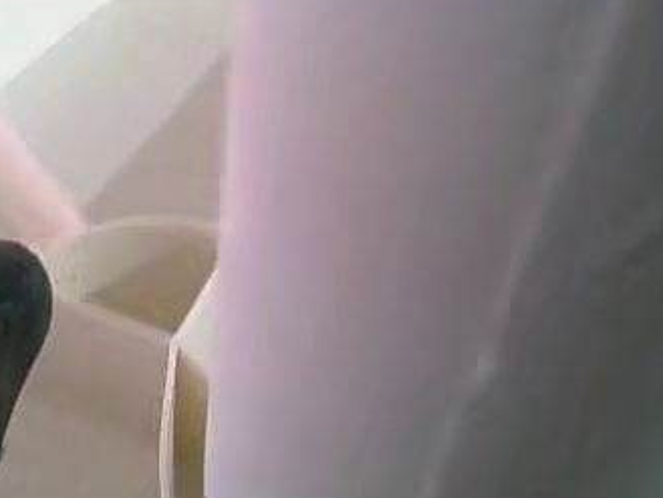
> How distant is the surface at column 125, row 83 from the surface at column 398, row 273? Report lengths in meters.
Just about 0.201 meters.
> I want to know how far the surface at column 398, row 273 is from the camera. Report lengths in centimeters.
4.5 centimeters from the camera.
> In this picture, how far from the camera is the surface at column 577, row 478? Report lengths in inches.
I'd say 1.9 inches.
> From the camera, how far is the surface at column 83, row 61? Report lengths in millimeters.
I'd say 231 millimeters.
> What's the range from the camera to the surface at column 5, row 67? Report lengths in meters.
The depth is 0.217 meters.
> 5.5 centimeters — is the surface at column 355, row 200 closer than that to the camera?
Yes
